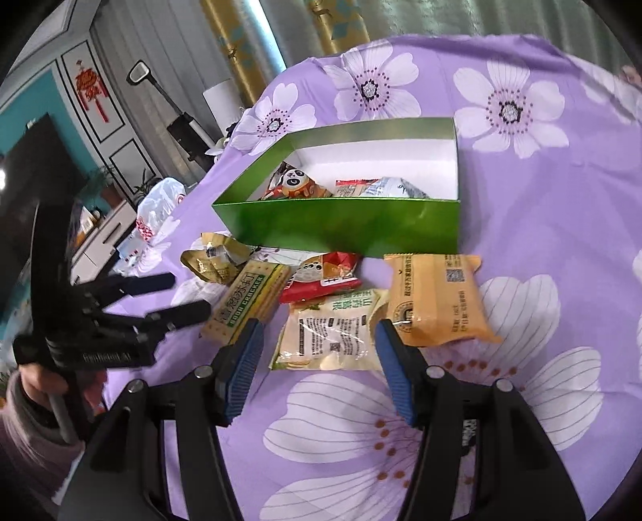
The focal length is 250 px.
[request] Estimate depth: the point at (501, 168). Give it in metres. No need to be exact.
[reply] About 0.26 m from the camera.
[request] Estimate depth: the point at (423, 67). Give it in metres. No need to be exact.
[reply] About 0.34 m from the camera.
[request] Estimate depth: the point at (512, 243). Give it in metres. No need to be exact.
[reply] About 0.18 m from the camera.
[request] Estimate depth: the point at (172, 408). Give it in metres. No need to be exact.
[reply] About 0.06 m from the camera.
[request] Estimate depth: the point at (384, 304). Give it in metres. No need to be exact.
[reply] About 0.17 m from the camera.
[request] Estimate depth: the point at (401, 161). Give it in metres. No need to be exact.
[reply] About 0.33 m from the camera.
